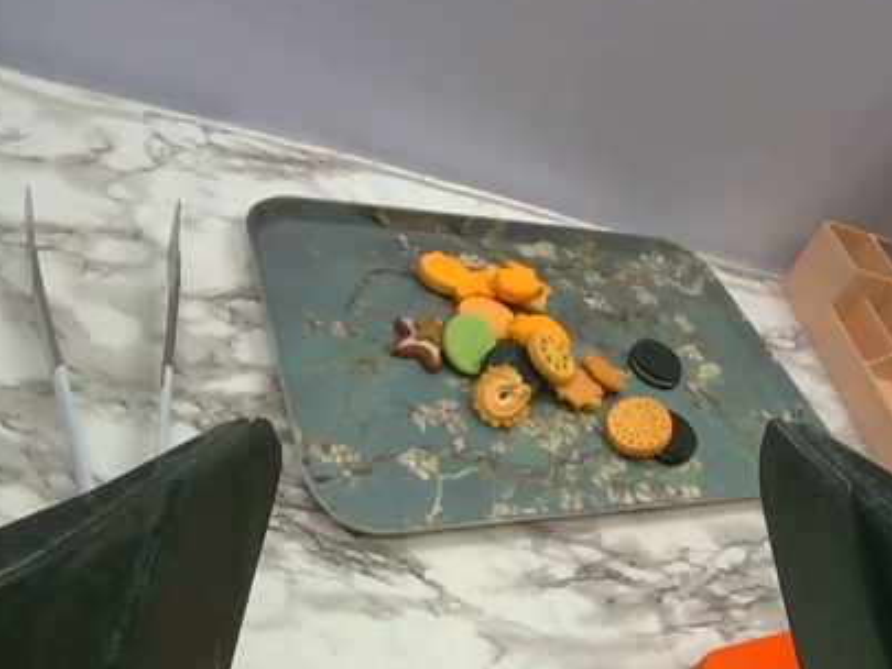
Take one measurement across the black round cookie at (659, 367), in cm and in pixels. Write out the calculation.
True size ≈ 4.6 cm
Opposite edges: (635, 343), (676, 384)
Size in pixels = √((676 − 635)² + (384 − 343)²) = 58 px
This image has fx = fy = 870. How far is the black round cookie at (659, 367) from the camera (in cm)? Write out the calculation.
Depth = focal length × true size ÷ size in pixels = 870 × 4.6 ÷ 58 = 69.0 cm
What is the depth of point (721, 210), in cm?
88.6
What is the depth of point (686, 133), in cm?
81.6
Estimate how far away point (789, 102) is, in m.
0.810
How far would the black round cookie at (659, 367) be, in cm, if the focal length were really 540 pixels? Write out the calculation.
Depth = focal length × true size ÷ size in pixels = 540 × 4.6 ÷ 58 = 42.8 cm
